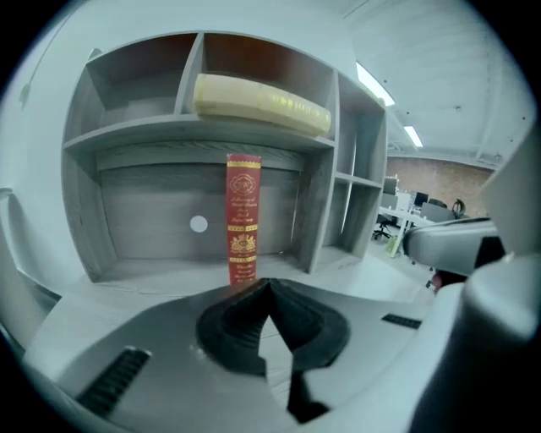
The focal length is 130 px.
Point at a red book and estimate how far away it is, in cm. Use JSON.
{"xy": [242, 219], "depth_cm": 18.9}
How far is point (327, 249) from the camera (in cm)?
48.2
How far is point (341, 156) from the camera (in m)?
0.411
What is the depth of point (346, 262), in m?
0.394
